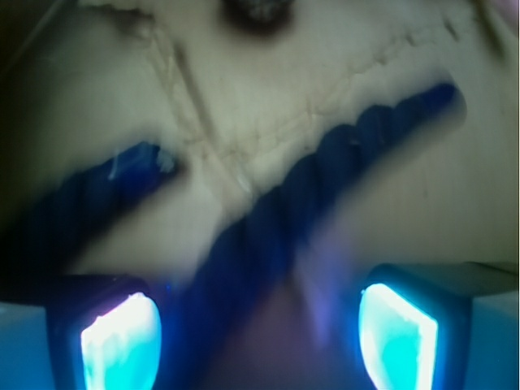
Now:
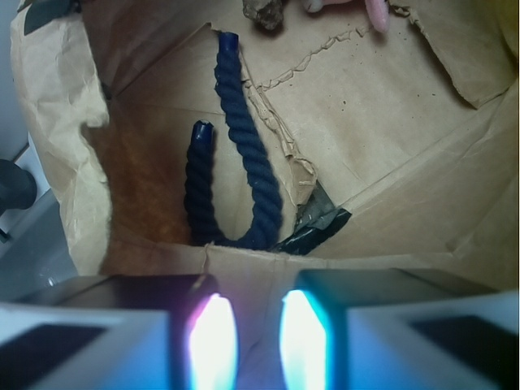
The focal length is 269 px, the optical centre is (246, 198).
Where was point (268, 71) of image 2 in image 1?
[251, 115]
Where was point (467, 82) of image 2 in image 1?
out of view
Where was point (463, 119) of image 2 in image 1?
out of view
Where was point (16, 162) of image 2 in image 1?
out of view
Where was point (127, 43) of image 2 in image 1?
out of view
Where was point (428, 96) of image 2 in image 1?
out of view
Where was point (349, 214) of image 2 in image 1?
out of view
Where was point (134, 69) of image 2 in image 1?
out of view
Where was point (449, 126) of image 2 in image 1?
out of view
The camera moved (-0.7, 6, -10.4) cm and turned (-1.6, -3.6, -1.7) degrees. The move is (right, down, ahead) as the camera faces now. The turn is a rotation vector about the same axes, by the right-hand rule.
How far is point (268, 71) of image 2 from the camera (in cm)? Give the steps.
In image 1: (251, 115)
Lens distortion: small
Without the rotation = (251, 115) rotated by (1.6, 3.6, 1.7) degrees = (271, 107)
Disparity in y = 107 − 71 = 36 px
Pixels from centre = 107 − 198 = -91 px
Depth = (focal length × move down − pixels from centre × move ahead) ÷ disparity = (269 × 6 − (-91) × (-10.4)) ÷ 36 = (1614 − 946.4) ÷ 36 = 667.6 ÷ 36 = 18.5 cm
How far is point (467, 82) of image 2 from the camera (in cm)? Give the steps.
In image 1: out of view, so can't triangulate
Estimated depth ≈ 15.2 cm
